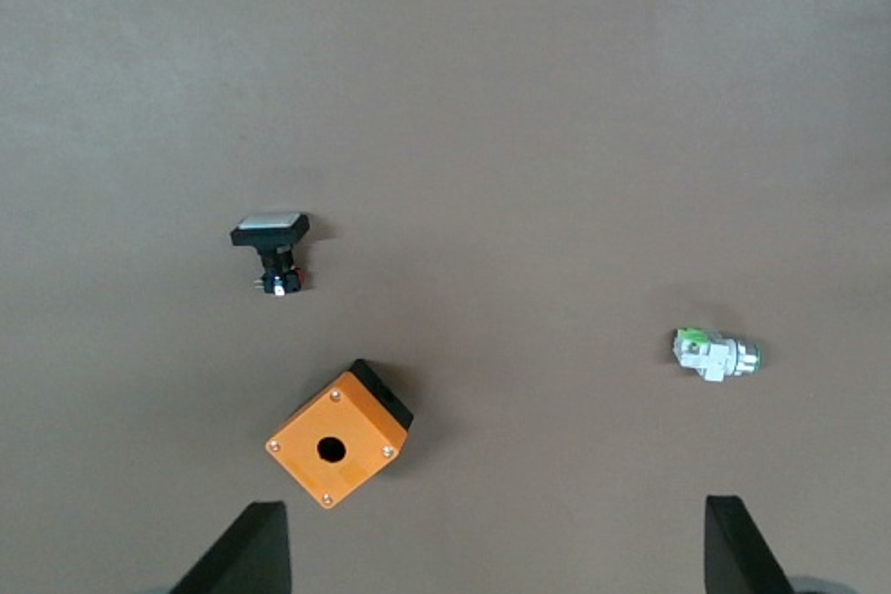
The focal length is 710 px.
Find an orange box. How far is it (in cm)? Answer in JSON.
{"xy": [350, 430], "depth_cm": 52.6}
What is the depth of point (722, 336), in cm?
57.8
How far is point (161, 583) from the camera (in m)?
0.64
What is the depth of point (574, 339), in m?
0.58
